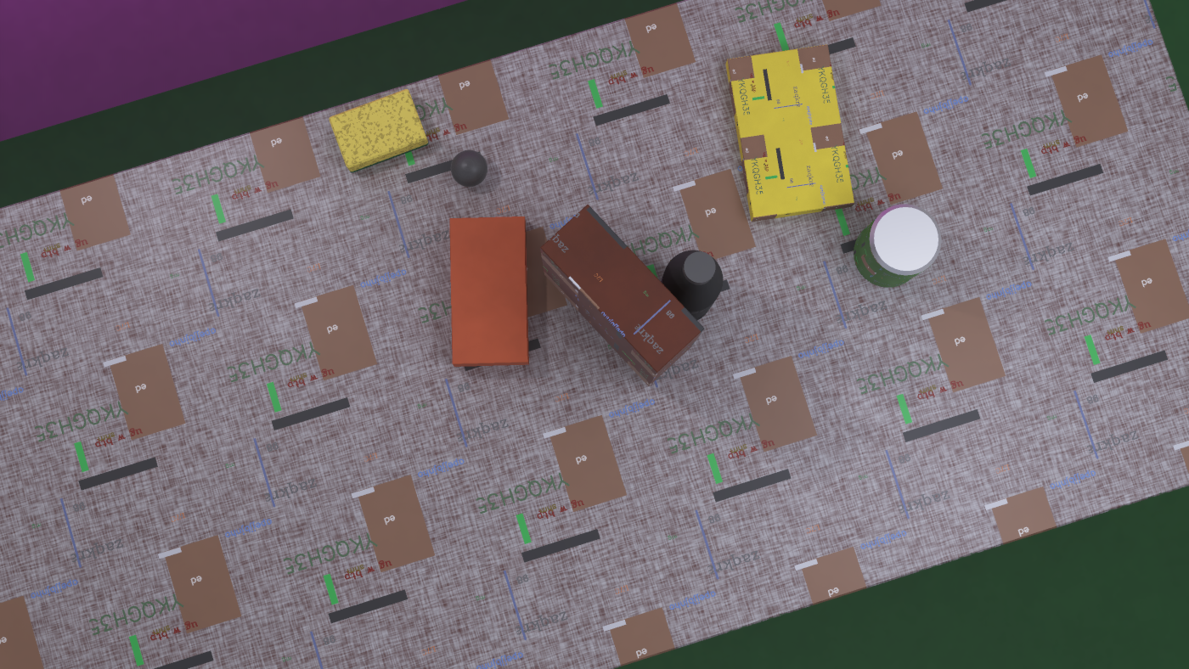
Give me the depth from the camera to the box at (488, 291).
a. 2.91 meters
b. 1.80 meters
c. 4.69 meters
b. 1.80 meters

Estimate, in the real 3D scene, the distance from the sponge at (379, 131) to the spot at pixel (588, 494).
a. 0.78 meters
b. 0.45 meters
b. 0.45 meters

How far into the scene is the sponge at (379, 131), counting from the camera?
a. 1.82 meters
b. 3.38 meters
a. 1.82 meters

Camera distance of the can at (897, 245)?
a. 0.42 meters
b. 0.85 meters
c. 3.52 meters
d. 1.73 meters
d. 1.73 meters

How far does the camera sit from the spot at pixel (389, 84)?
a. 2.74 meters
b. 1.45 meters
a. 2.74 meters

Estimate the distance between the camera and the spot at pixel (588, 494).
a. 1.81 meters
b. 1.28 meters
a. 1.81 meters

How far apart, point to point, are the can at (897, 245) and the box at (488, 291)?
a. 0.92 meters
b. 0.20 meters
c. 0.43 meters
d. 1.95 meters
c. 0.43 meters

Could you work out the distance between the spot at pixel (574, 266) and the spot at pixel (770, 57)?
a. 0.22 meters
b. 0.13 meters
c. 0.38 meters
c. 0.38 meters

